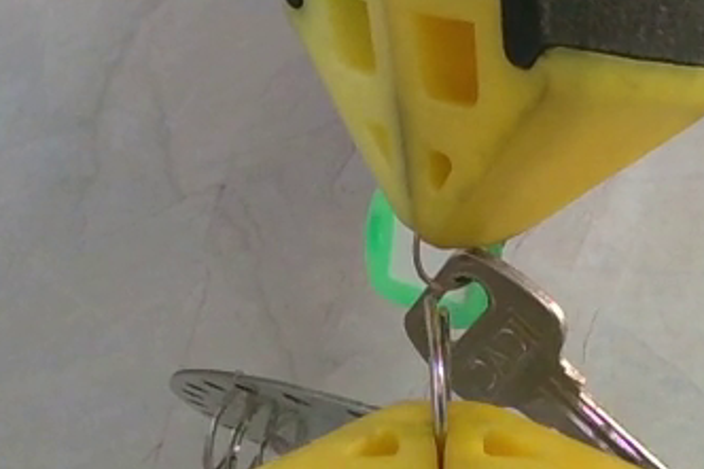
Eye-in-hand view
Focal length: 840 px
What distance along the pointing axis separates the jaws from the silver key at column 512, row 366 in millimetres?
24 millimeters

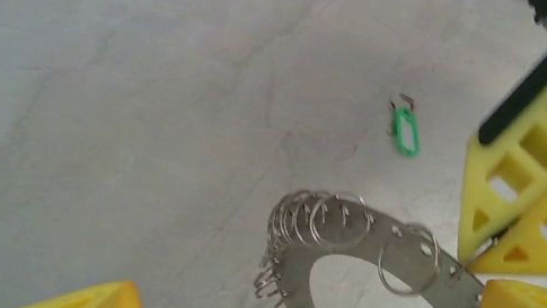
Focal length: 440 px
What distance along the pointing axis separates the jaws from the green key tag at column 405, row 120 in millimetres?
282 millimeters

